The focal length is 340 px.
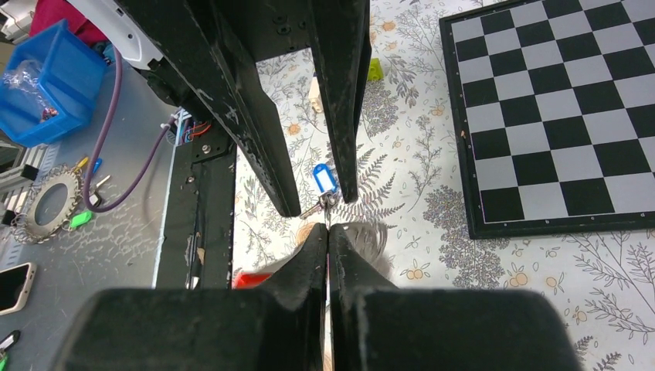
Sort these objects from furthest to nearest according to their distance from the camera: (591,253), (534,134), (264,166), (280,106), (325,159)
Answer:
(280,106), (325,159), (534,134), (591,253), (264,166)

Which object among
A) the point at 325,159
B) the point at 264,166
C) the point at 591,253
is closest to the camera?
the point at 264,166

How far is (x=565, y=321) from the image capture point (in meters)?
0.29

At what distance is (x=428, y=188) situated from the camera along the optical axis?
0.38 m

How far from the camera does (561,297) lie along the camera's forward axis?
296 mm

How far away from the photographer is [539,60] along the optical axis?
379 mm

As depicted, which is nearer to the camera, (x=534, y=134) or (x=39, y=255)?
(x=534, y=134)

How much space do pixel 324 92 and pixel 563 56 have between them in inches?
15.16

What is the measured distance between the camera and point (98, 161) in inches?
25.20

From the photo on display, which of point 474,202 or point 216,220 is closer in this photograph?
point 474,202

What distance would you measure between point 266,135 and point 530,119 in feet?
1.09

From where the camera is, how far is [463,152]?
364 millimetres

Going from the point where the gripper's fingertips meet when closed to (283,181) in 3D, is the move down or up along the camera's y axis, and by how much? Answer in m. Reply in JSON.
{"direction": "up", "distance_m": 0.022}

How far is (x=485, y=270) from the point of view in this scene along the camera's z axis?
32.7 cm

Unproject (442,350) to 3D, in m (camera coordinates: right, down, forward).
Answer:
(0.010, 0.014, 0.030)

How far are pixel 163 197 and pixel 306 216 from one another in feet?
0.86

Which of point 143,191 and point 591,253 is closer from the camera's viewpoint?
point 591,253

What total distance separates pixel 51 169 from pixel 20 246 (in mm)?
161

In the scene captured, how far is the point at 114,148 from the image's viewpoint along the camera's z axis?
64.5 cm

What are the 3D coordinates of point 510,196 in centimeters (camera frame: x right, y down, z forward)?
(17.7, 0.7, 32.8)

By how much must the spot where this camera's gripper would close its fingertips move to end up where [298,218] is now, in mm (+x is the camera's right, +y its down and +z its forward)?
(-40, 19, 280)

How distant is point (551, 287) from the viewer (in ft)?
0.99

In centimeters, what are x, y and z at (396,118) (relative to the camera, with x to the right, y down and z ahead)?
(8.7, -9.3, 44.0)

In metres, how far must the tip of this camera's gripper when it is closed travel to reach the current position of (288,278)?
0.07

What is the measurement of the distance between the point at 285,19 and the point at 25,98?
2.813 feet

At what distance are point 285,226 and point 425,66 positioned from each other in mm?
289

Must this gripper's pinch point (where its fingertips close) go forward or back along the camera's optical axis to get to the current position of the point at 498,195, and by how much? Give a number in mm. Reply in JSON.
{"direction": "forward", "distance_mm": 184}
